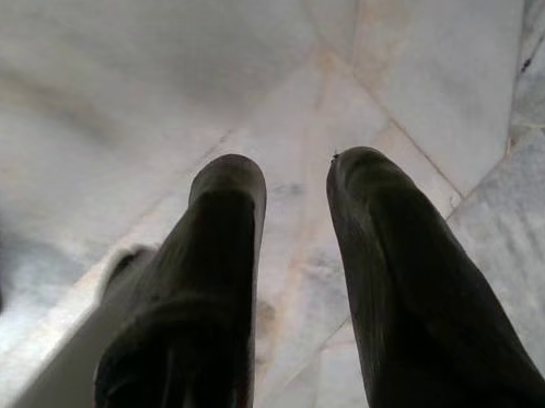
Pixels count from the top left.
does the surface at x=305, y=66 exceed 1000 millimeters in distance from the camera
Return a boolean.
false
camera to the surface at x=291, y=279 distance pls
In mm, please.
About 662 millimeters from the camera.
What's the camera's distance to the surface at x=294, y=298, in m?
It's 0.668 meters away.
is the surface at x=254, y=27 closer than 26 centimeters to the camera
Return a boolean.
false
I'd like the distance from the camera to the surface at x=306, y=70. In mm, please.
Somewhere near 618 millimeters.
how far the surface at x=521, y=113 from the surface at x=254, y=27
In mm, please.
My estimate is 425 millimeters.
